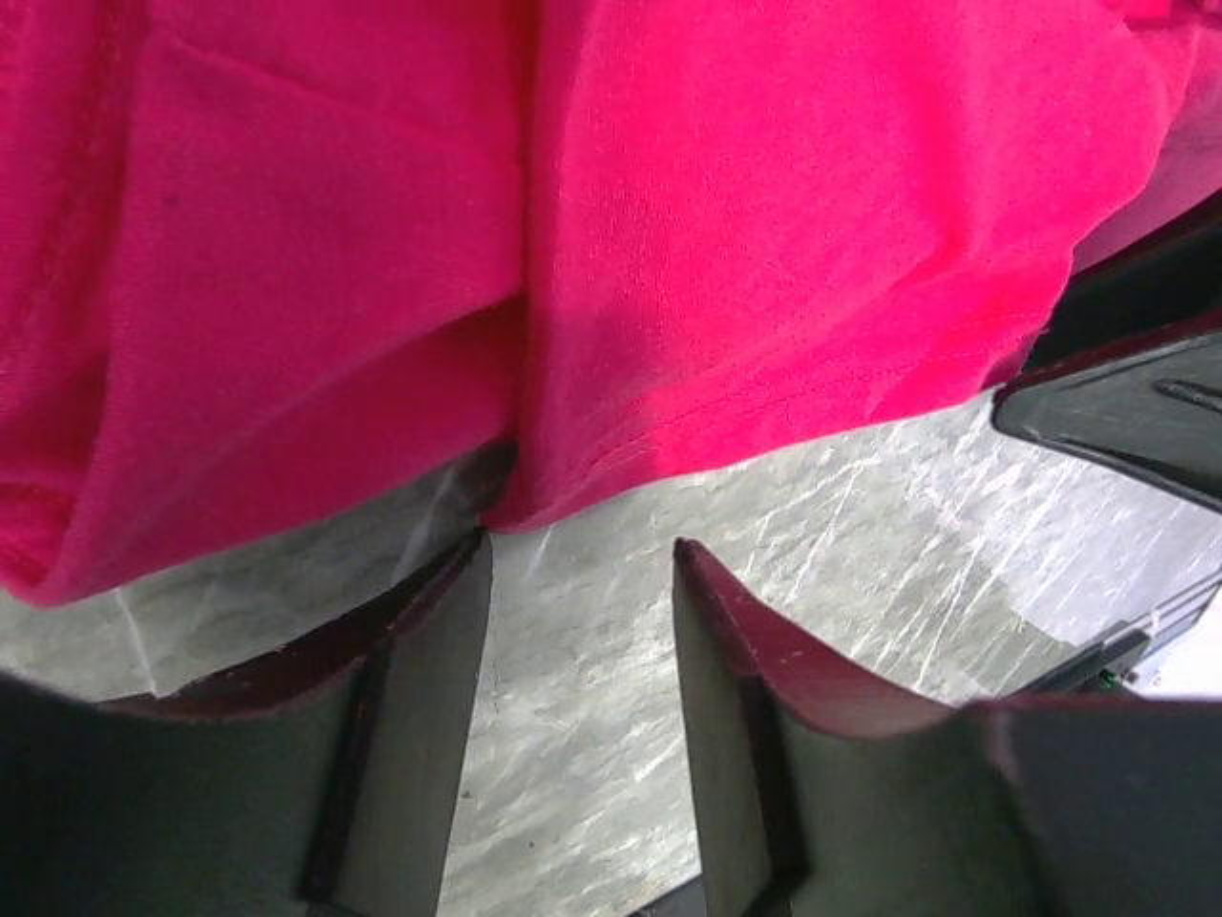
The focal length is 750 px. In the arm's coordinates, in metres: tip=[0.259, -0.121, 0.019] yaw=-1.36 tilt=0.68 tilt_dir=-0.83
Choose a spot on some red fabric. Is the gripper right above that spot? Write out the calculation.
Red fabric: at (329, 247)
Spot straight below the gripper: (551, 525)
Error right in the image ≈ -0.039 m
Error up in the image ≈ 0.070 m
Image right, in the arm's axes = (cos(yaw), sin(yaw)) = (cos(-1.36), sin(-1.36)) = (0.209, -0.978)
Image up, in the arm's axes = (-sin(yaw), cos(yaw)) = (0.978, 0.209)
Move = error right · image right + error up · image up = -0.039 · (0.209, -0.978) + 0.070 · (0.978, 0.209) = (0.060, 0.053) m
Target = tip + move = (0.259, -0.121) + (0.060, 0.053) = (0.319, -0.068) m
Distance to move = √(0.060² + 0.053²) = 0.080 m
Lined up (within 0.02 m)? 0.080 ≥ 0.02, so no
